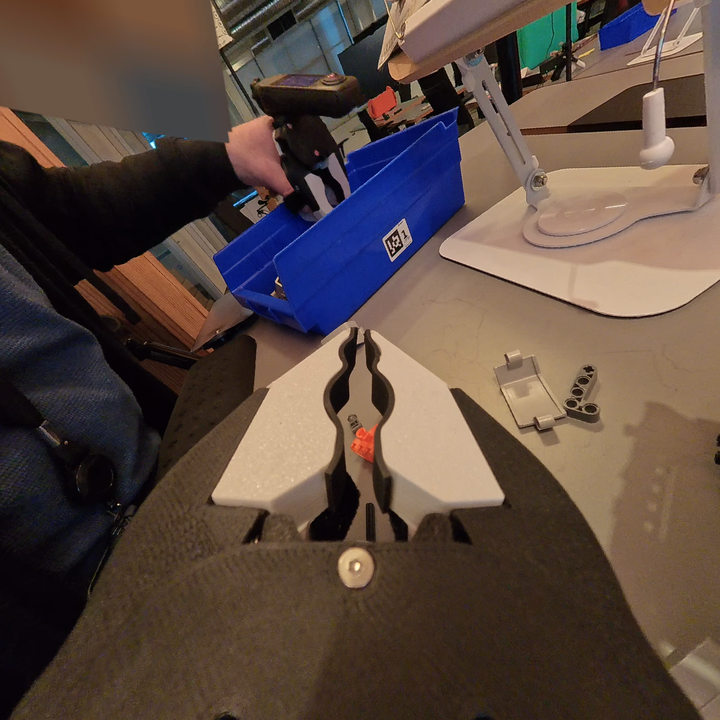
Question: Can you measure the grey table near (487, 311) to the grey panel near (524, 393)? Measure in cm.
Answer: about 9 centimeters

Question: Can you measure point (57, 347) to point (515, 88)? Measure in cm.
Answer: about 117 centimeters

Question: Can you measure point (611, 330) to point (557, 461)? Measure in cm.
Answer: about 9 centimeters

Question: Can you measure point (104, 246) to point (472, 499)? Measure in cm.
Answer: about 52 centimeters

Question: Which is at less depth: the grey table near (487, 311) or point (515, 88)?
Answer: the grey table near (487, 311)

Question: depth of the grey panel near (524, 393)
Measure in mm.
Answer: about 178 millimeters

